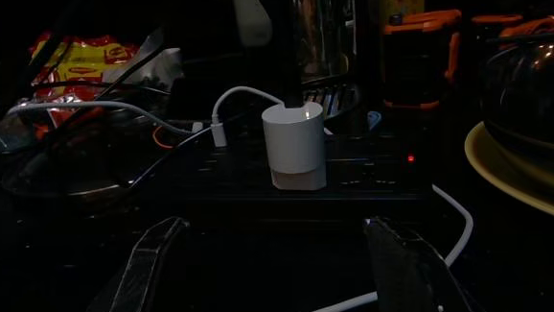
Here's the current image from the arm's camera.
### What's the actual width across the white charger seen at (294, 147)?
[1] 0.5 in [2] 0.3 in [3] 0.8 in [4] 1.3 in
4

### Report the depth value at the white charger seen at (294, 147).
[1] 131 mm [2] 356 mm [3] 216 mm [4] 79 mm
3

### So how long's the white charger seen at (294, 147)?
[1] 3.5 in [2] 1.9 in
2

